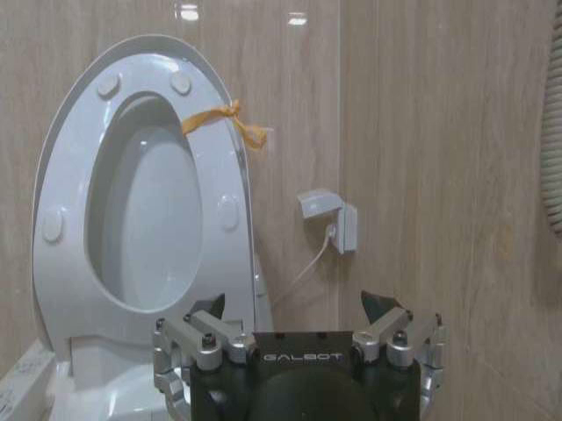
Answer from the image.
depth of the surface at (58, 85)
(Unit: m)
Roughly 0.769 m.
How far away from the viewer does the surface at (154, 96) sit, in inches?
It's roughly 21.1 in from the lens.
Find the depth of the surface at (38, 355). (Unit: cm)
Roughly 50.6 cm.
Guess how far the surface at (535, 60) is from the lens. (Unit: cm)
I'd estimate 32.1 cm.
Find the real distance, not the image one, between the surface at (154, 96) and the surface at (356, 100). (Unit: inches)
About 22.3 in, straight-line.
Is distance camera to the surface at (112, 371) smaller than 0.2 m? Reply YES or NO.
NO
